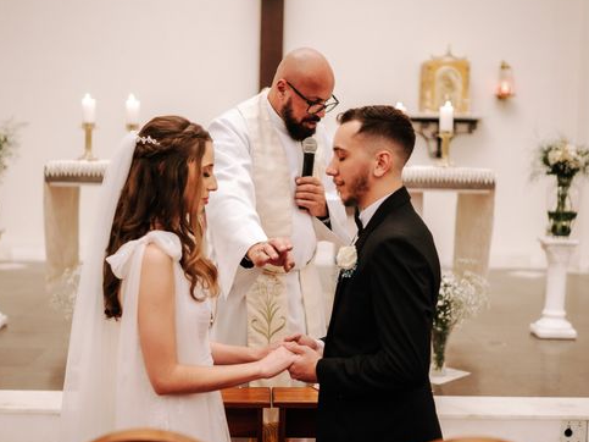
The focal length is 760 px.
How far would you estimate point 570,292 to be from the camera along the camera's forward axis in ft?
24.9

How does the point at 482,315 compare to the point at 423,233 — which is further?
the point at 482,315

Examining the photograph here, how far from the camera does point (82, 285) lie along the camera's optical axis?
86.3 inches

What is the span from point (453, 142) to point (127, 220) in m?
7.13

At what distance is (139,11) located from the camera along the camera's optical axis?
8.66 meters

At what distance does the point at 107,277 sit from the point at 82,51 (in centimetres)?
707

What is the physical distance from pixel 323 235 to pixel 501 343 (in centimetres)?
231

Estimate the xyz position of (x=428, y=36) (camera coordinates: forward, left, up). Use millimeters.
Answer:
(8825, -1543, 2125)

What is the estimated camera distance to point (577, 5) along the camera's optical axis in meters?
8.92

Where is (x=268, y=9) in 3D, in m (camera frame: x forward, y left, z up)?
(8.54, 0.29, 2.36)

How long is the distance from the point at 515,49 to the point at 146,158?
25.1 feet

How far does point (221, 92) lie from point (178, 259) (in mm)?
6863

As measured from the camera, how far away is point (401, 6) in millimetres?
8812

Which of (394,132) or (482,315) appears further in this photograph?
(482,315)

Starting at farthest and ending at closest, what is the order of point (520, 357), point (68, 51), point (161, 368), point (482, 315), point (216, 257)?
point (68, 51)
point (482, 315)
point (520, 357)
point (216, 257)
point (161, 368)

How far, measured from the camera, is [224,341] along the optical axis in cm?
345

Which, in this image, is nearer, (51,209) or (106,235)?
(106,235)

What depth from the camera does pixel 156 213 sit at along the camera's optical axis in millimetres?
2124

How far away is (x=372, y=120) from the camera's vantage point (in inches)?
85.0

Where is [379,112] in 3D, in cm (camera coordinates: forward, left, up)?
(217, -24, 31)

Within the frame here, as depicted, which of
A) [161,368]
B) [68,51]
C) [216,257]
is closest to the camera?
[161,368]

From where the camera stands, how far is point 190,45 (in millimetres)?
8716

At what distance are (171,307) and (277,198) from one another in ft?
5.30
